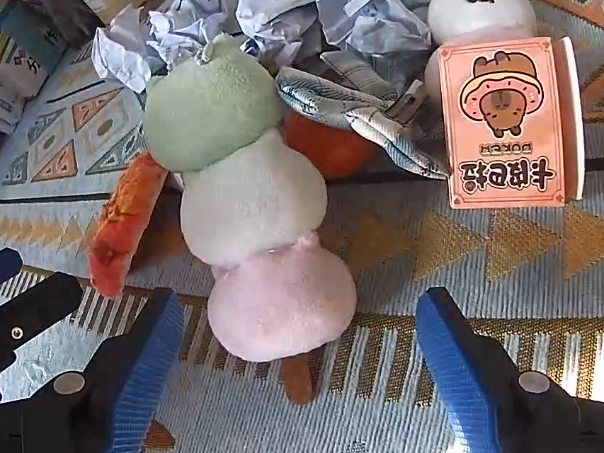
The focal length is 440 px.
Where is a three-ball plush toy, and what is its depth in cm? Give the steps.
Position in the image: (248, 190)
Edges: (198, 56), (302, 353)
Size in the image = √((302 − 198)² + (353 − 56)²) = 315 px
Physical size ≈ 10.5 cm
Distance = focal length × physical size / size in the image = 440 × 10.5 / 315 = 14.7 cm
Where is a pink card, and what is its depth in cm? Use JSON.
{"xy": [505, 123], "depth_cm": 12.8}
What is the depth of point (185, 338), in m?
0.183
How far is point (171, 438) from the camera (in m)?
0.158
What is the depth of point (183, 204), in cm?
15.5
